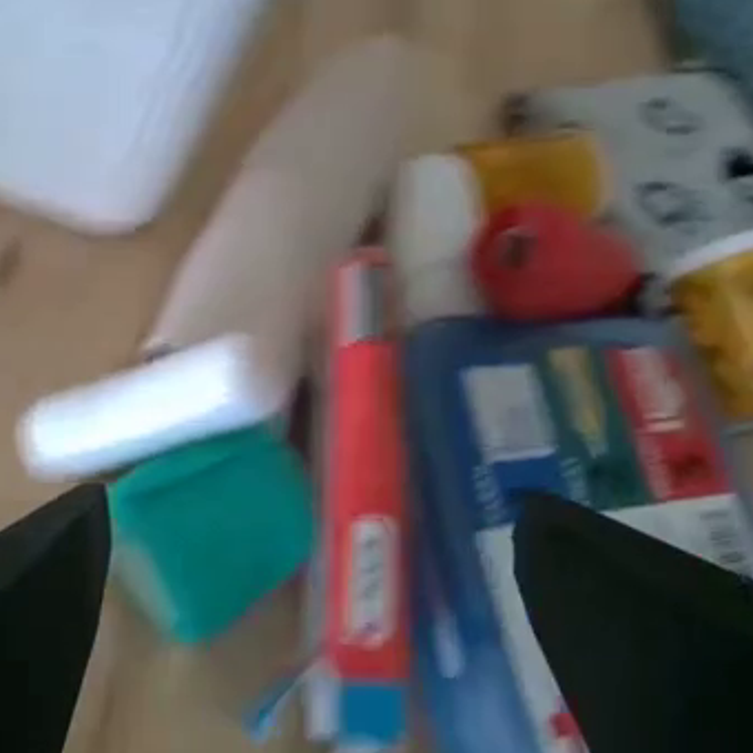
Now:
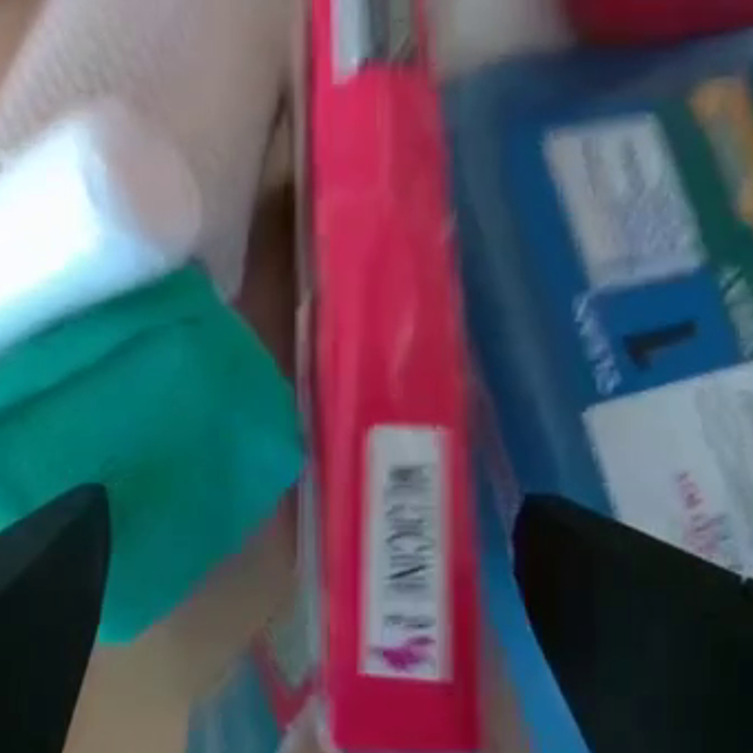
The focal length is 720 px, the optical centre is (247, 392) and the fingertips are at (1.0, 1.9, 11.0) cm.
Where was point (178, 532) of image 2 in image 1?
[241, 574]
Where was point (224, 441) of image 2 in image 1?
[272, 524]
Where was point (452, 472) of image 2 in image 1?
[401, 544]
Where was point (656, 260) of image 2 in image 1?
[526, 448]
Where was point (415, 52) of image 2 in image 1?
[387, 331]
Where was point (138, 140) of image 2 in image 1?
[255, 354]
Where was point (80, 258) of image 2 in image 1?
[211, 411]
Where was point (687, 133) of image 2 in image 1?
[550, 377]
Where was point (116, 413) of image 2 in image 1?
[215, 499]
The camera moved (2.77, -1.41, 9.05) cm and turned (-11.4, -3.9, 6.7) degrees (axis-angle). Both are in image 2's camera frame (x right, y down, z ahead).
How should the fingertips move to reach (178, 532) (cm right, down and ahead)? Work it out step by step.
In image 1: (241, 574)
Lens distortion: small
With the camera's turn undone = (241, 574) rotated by (11.4, 3.9, -6.7) degrees = (302, 424)
Shift in x = 302 − 178 = 124 px
Pixels from centre = 302 − 247 = 55 px
Depth = (focal length × move right − pixels from centre × move ahead) ÷ shift = (720 × 2.77 − 55 × 9.05) ÷ 124 = (1994.4 − 497.75) ÷ 124 = 1496.65 ÷ 124 = 12.1 cm
Right of the camera = (x − centre x) × depth ÷ focal length = (178 − 247) × 12.1 ÷ 720 = -1.2 cm
Down from the camera = (y − centre y) × depth ÷ focal length = (532 − 392) × 12.1 ÷ 720 = 2.4 cm
Offset = (right, down, depth) − fingertips = (-1.2, 2.4, 12.1) − (1.0, 1.9, 11.0) = (-2.2, 0.5, 1.1) cm
Between the fingers? maybe
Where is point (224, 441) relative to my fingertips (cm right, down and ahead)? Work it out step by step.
In image 1: (272, 524)
Lens distortion: small
With the camera's turn undone = (272, 524) rotated by (11.4, 3.9, -6.7) degrees = (327, 373)
Shift in x = 327 − 224 = 103 px
Pixels from centre = 327 − 247 = 80 px
Depth = (focal length × move right − pixels from centre × move ahead) ÷ shift = (720 × 2.77 − 80 × 9.05) ÷ 103 = (1994.4 − 724) ÷ 103 = 1270.4 ÷ 103 = 12.3 cm
Right of the camera = (x − centre x) × depth ÷ focal length = (224 − 247) × 12.3 ÷ 720 = -0.4 cm
Down from the camera = (y − centre y) × depth ÷ focal length = (441 − 392) × 12.3 ÷ 720 = 0.8 cm
Offset = (right, down, depth) − fingertips = (-0.4, 0.8, 12.3) − (1.0, 1.9, 11.0) = (-1.4, -1.1, 1.3) cm
Between the fingers? no
